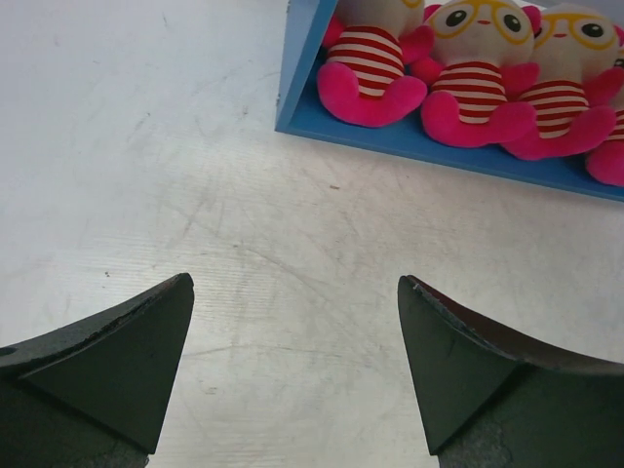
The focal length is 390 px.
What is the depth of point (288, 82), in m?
0.353
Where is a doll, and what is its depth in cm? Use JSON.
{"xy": [478, 65], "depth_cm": 39.6}
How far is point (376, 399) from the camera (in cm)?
36.5
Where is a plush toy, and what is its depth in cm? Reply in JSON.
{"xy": [577, 41], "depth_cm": 42.1}
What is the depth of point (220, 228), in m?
0.367
